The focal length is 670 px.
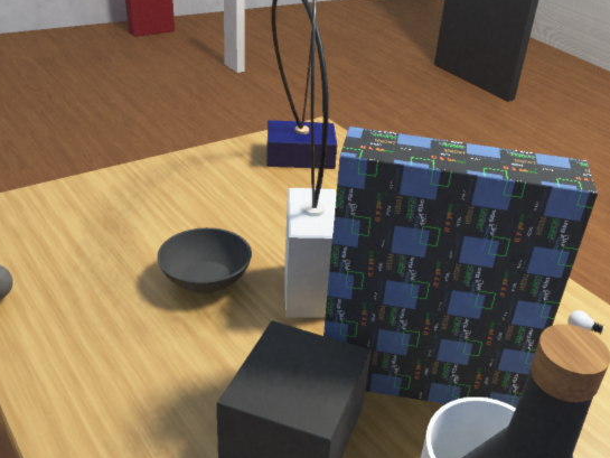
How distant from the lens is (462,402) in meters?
0.495

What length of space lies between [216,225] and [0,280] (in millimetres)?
256

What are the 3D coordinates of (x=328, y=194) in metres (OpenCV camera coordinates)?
(0.026, -0.038, 0.737)

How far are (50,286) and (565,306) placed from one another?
1.913 feet

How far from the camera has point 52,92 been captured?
2.661 metres

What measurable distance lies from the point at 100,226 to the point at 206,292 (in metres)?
0.195

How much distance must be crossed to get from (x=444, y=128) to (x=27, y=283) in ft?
6.870

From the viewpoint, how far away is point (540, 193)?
0.496 metres

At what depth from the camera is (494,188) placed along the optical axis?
0.501 m

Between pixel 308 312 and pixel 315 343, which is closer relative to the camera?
pixel 315 343

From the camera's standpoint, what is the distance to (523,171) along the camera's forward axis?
50.7cm

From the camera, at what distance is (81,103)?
259.5cm

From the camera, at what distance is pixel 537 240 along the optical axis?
0.519 m

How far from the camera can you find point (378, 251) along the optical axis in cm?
55.4

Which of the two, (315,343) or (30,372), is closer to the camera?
(315,343)

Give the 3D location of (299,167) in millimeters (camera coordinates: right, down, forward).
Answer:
(-7, -92, 1002)
